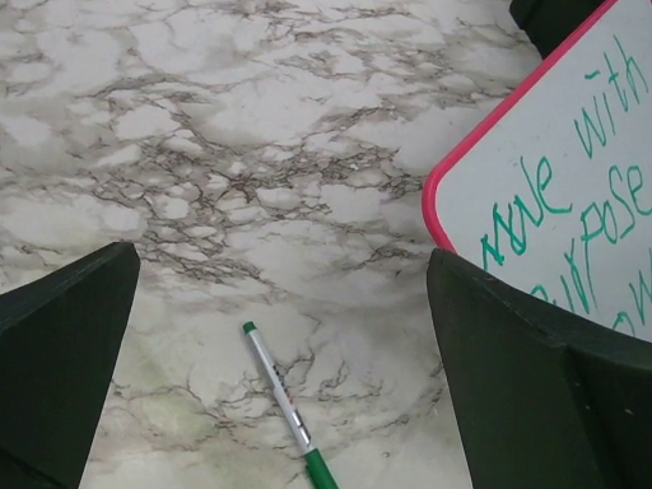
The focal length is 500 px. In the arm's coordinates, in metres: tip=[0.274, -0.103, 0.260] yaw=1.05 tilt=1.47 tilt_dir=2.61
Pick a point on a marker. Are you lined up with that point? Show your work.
Marker: at (321, 478)
Spot straight below the gripper: (234, 416)
Gap right in the picture ~ 0.061 m
Gap up in the picture ~ -0.038 m
Picture right, in the arm's axes = (cos(yaw), sin(yaw)) = (cos(1.05), sin(1.05)) = (0.498, 0.867)
Picture up, in the arm's axes = (-sin(yaw), cos(yaw)) = (-0.867, 0.498)
Move = gap right * picture right + gap up * picture up = 0.061 * (0.498, 0.867) + (-0.038) * (-0.867, 0.498) = (0.063, 0.034) m
New position = tip + move = (0.274, -0.103) + (0.063, 0.034) = (0.337, -0.069) m
Length of the move = sqrt(0.063**2 + 0.034**2) = 0.072 m
Lined up (within 0.02 m)? 0.072 >= 0.02, so no
